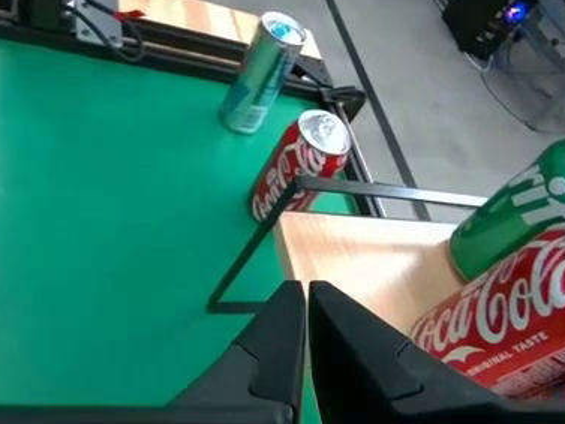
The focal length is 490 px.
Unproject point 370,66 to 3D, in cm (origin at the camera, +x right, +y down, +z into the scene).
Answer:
(45.0, -74.3, 252.3)

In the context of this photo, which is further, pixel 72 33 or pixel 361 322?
pixel 72 33

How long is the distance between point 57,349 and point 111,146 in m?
0.218

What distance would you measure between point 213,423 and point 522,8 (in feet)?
11.497

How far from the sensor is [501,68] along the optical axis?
3234 millimetres

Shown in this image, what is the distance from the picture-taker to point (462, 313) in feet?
0.871

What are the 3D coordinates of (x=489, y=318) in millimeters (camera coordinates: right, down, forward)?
(104, 54, 247)

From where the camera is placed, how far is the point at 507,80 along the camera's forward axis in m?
3.150

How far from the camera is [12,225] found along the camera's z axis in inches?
15.56

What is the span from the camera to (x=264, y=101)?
1.806 feet

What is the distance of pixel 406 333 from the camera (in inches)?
12.23

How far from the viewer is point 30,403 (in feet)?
1.064

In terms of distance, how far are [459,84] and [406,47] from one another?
37.0 centimetres

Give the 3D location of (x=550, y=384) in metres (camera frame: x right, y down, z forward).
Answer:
(0.132, 0.085, 0.241)

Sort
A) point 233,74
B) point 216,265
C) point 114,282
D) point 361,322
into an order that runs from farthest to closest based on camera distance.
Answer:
point 233,74
point 216,265
point 114,282
point 361,322

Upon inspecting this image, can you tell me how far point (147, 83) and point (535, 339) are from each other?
0.489m

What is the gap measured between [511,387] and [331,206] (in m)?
0.348

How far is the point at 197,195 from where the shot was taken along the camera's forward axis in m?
0.501

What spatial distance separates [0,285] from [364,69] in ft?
7.626

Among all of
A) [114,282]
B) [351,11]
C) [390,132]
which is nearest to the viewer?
[114,282]

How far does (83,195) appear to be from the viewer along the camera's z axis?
17.41 inches

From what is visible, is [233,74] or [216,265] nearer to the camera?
[216,265]

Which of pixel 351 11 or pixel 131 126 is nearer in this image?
pixel 131 126
